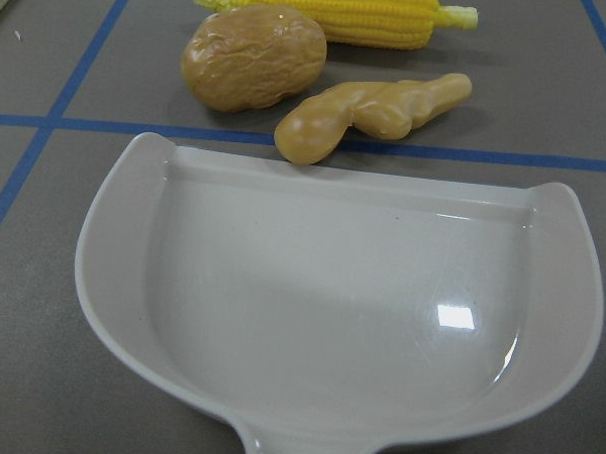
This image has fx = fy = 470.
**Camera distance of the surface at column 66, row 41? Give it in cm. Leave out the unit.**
35.9

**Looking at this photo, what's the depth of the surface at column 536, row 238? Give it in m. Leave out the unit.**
0.251

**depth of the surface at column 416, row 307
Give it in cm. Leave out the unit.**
23.2

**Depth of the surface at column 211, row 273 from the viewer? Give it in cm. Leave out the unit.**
24.3

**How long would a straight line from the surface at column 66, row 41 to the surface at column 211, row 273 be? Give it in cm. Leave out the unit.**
24.3

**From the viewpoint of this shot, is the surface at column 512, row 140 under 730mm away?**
Yes.

